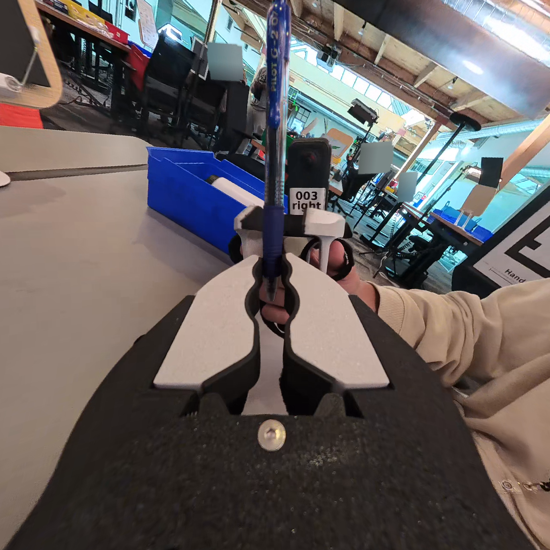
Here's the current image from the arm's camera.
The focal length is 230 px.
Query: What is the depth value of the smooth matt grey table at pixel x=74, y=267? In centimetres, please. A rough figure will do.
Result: Maybe 26 cm.
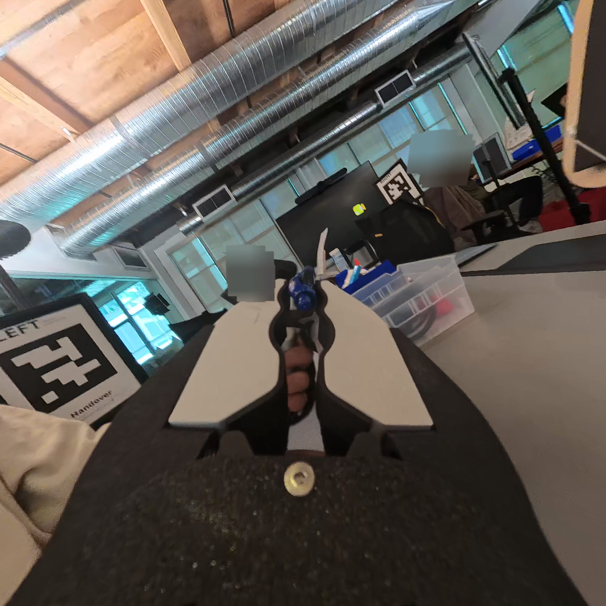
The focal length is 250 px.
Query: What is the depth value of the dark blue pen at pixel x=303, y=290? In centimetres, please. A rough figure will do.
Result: Maybe 11 cm.
